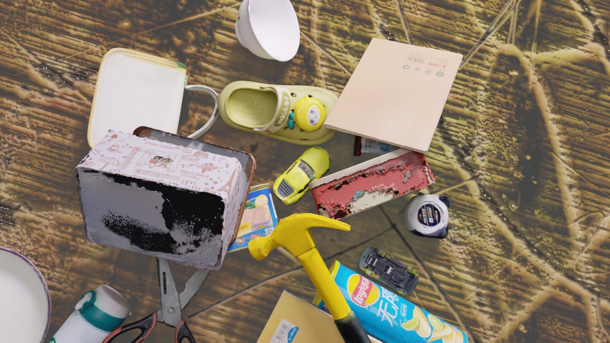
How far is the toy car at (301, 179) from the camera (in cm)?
66.8
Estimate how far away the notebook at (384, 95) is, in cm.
64.5
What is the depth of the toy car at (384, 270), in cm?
64.6
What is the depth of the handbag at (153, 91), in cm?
66.9
